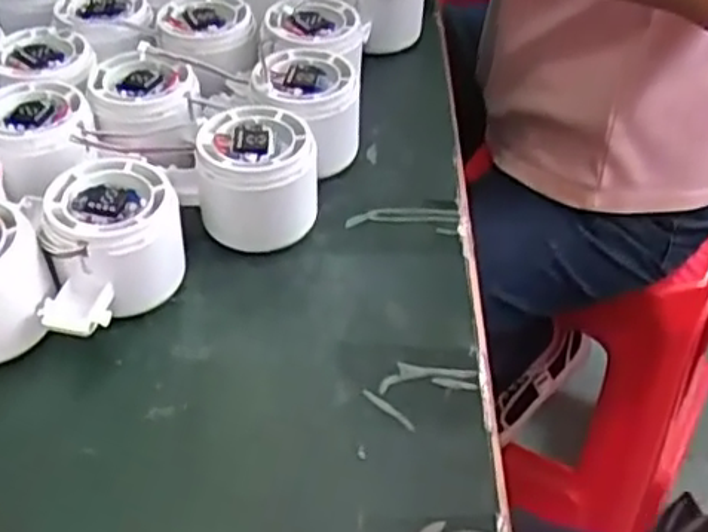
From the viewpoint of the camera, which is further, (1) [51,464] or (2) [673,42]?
(2) [673,42]

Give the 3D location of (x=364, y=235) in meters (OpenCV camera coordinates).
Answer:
(0.005, -0.016, 0.433)

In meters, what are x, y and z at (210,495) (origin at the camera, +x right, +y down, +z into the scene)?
(-0.055, 0.087, 0.319)

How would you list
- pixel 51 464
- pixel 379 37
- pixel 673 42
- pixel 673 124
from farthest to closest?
1. pixel 673 124
2. pixel 673 42
3. pixel 379 37
4. pixel 51 464

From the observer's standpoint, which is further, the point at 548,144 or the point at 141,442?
the point at 548,144

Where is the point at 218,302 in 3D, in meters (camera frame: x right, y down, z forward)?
(-0.063, 0.017, 0.394)

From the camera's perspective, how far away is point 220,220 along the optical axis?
40.6cm

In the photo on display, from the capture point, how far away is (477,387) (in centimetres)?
36.0

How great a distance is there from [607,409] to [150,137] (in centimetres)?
66.8

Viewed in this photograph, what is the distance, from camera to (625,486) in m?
0.934

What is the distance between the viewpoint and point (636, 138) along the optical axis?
0.737 meters

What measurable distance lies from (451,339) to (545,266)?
16.14 inches

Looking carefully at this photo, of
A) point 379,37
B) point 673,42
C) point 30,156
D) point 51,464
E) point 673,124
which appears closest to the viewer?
point 51,464

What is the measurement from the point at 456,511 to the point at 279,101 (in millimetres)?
223

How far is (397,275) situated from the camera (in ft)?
1.345

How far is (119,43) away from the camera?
0.484 metres

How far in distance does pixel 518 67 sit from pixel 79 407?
572 mm

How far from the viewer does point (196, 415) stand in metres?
0.346

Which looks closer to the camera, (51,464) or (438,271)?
(51,464)

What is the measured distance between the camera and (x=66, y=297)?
368mm

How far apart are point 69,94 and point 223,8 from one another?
0.121 m

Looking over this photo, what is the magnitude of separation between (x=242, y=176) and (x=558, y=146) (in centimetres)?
46.7

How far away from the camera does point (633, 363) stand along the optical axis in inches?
34.09
